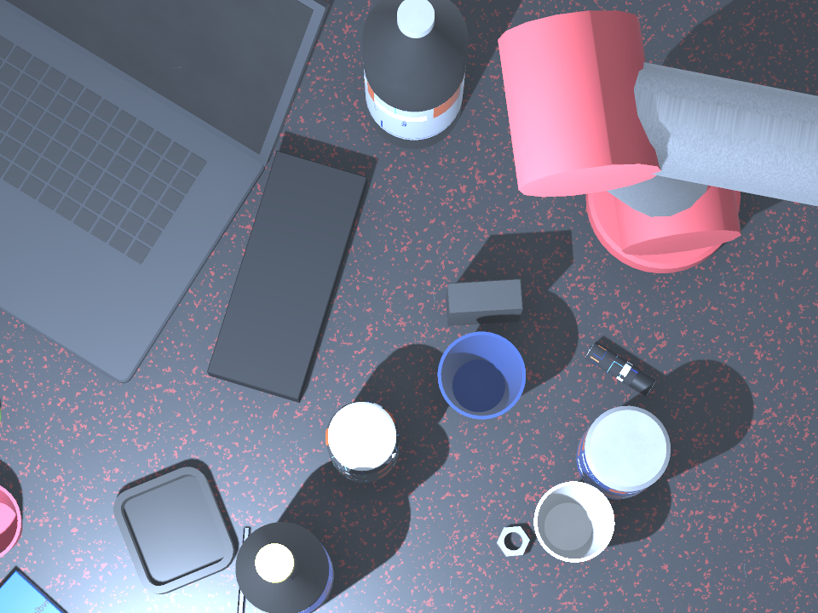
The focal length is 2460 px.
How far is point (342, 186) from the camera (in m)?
2.224
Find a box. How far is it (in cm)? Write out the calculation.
Pixel: (484, 302)
Edges: (447, 304), (521, 300)
Span in pixels = √((521 − 447)² + (304 − 300)²) = 74 px
True span ≈ 6.6 cm
Depth = focal length × true span / span in pixels = 2460 × 6.6 / 74 = 219.4 cm
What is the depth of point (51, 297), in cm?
222.9
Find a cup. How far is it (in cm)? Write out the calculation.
Pixel: (481, 375)
Edges: (438, 375), (525, 375)
Span in pixels = 525 − 438 = 87 px
True span ≈ 7.6 cm
Depth = focal length × true span / span in pixels = 2460 × 7.6 / 87 = 214.9 cm
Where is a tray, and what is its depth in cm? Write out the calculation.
Pixel: (174, 530)
Edges: (153, 479), (194, 581)
Span in pixels = √((194 − 153)² + (581 − 479)²) = 110 px
True span ≈ 9.8 cm
Depth = focal length × true span / span in pixels = 2460 × 9.8 / 110 = 219.2 cm
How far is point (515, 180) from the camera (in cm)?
225.8
